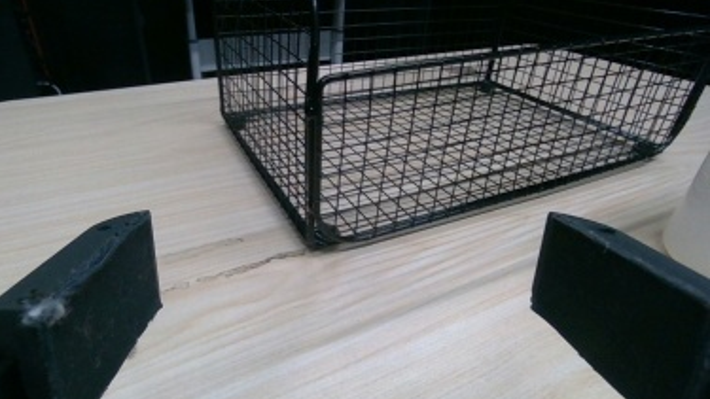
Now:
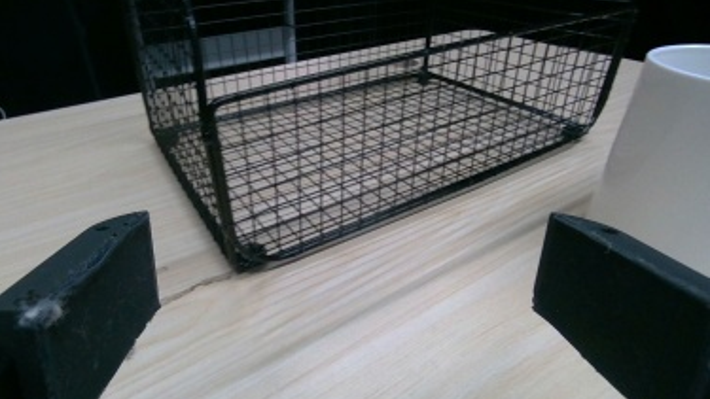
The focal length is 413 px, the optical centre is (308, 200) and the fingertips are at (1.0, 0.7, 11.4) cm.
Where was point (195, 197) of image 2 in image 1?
[268, 177]
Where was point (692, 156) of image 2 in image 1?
out of view
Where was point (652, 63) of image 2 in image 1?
out of view
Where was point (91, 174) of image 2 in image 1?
[165, 149]
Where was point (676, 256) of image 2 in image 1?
out of view
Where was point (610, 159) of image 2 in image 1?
[696, 180]
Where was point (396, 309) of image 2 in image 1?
[469, 299]
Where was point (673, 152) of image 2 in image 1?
out of view
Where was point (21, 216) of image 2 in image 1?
[101, 180]
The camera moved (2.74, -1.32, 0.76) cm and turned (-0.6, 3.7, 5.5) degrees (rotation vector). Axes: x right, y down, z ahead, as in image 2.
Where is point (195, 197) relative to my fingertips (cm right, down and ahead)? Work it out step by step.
In image 1: (268, 177)
Lens distortion: small
Without the rotation = (268, 177) rotated by (0.6, -3.7, -5.5) degrees = (239, 178)
Shift in x = 239 − 195 = 44 px
Pixels from centre = 239 − 308 = -69 px
Depth = (focal length × move right − pixels from centre × move ahead) ÷ shift = (413 × 2.74 − (-69) × 0.76) ÷ 44 = (1131.62 − (-52.44)) ÷ 44 = 1184.06 ÷ 44 = 26.9 cm
Right of the camera = (x − centre x) × depth ÷ focal length = (195 − 308) × 26.9 ÷ 413 = -7.4 cm
Down from the camera = (y − centre y) × depth ÷ focal length = (197 − 200) × 26.9 ÷ 413 = -0.2 cm
From the fingertips = (right, down, depth) − fingertips = (-7.4, -0.2, 26.9) − (1.0, 0.7, 11.4) = (-8.4, -0.9, 15.5) cm
Between the fingers? no
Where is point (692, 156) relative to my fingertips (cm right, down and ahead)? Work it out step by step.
In image 1: out of view, so can't triangulate
Depth by eye ≈ 17.6 cm
Right of the camera = (x − centre x) × depth ÷ focal length = (692 − 308) × 17.6 ÷ 413 = 16.4 cm
Down from the camera = (y − centre y) × depth ÷ focal length = (156 − 200) × 17.6 ÷ 413 = -1.9 cm
From the fingertips = (right, down, depth) − fingertips = (16.4, -1.9, 17.6) − (1.0, 0.7, 11.4) = (15.4, -2.6, 6.2) cm
Between the fingers? no
